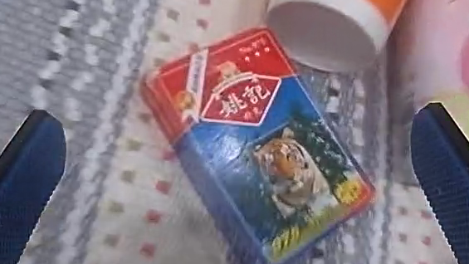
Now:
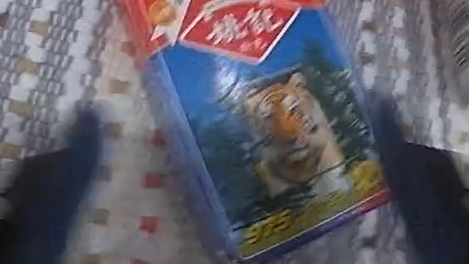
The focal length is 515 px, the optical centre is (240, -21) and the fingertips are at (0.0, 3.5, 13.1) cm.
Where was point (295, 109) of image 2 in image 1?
[289, 154]
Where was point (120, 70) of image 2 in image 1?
[137, 133]
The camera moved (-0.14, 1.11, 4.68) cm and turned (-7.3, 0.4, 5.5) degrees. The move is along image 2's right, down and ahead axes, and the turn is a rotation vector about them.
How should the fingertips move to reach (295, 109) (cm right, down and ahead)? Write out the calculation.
In image 1: (289, 154)
Lens distortion: too large to triangulate
Depth ≈ 13.0 cm
Right of the camera = (x - centre x) × depth / focal length = (295 - 240) × 13.0 / 515 = 1.4 cm
Down from the camera = (y - centre y) × depth / focal length = (109 - (-21)) × 13.0 / 515 = 3.3 cm
Offset = (right, down, depth) - fingertips = (1.4, 3.3, 13.0) - (0.0, 3.5, 13.1) = (1.4, -0.2, -0.1) cm
Between the fingers? yes
